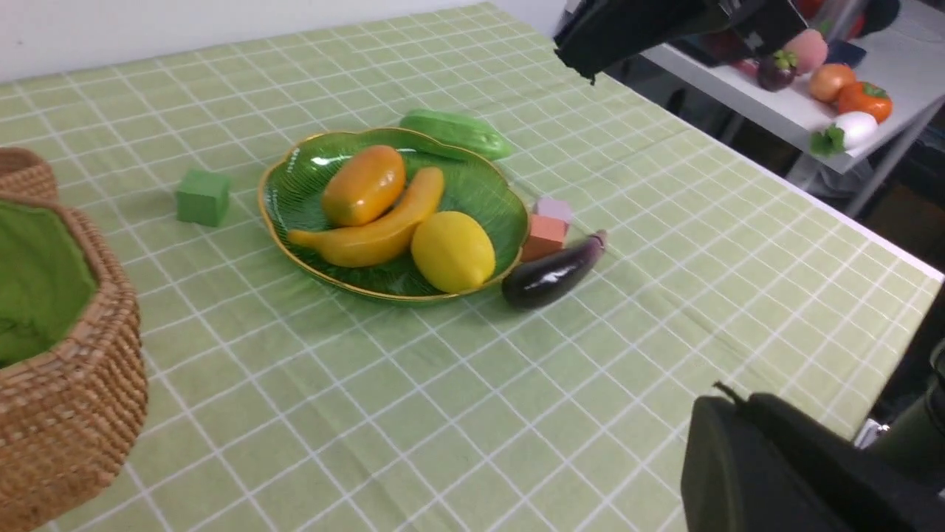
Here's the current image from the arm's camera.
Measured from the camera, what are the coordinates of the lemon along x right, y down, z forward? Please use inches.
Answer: -0.8, -0.9, 21.5
